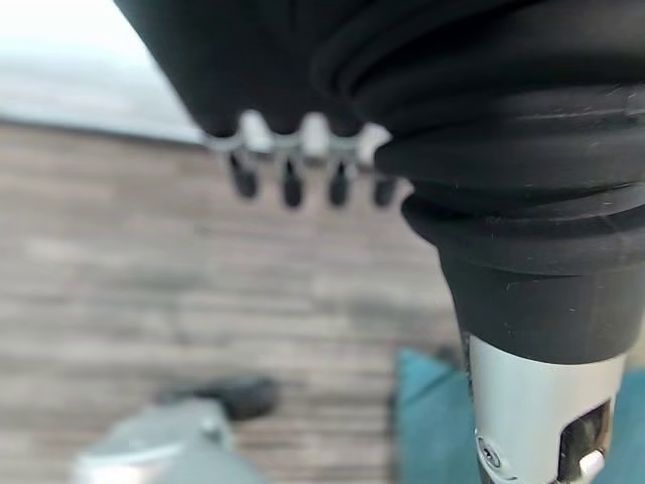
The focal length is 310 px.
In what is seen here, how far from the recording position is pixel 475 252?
0.082 m

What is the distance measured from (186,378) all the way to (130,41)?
2.035 ft

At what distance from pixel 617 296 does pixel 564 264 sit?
0.197ft

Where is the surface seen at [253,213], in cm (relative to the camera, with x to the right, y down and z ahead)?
(-15.0, -9.2, 62.1)

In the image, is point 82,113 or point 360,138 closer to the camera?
point 360,138

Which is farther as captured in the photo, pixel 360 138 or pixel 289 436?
pixel 289 436

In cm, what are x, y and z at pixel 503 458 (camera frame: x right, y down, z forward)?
(8.9, 10.1, 16.1)

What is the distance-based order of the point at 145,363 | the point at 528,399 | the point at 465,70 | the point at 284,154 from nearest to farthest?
the point at 465,70 → the point at 528,399 → the point at 284,154 → the point at 145,363

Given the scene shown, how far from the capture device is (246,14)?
0.303ft

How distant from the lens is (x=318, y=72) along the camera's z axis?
9.9 centimetres

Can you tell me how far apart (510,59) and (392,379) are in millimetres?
585

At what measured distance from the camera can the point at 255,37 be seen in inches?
3.96

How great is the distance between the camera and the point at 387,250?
64.2cm

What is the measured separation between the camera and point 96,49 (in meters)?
0.577

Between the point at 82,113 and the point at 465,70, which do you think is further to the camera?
the point at 82,113

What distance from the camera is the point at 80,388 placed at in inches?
20.16

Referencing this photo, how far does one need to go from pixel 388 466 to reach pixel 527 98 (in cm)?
61.9

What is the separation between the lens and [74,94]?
0.572 metres

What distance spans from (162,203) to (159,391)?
0.336m

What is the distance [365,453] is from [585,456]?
0.468 m

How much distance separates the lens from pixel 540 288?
0.281ft

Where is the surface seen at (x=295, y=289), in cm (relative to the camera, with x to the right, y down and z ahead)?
(-6.4, 5.7, 59.7)

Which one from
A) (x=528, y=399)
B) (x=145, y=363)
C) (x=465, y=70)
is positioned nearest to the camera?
(x=465, y=70)
